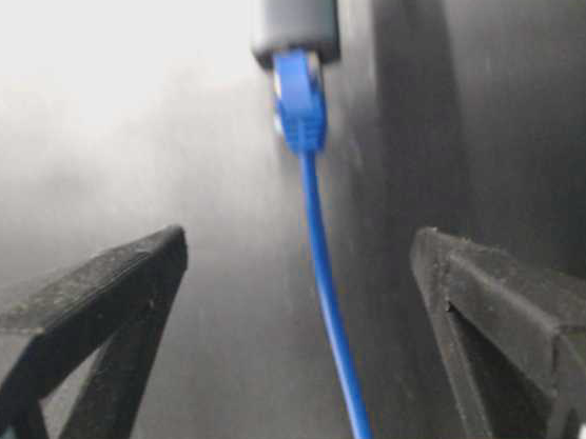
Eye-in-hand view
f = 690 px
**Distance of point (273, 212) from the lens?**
Estimated at 244 millimeters.

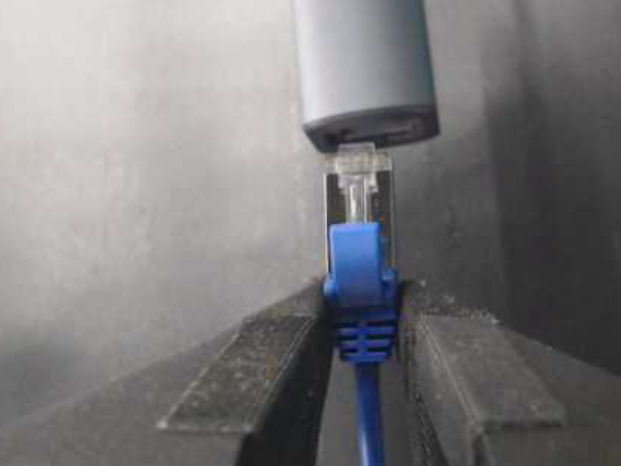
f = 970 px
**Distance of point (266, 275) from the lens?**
Estimated at 249 millimeters.

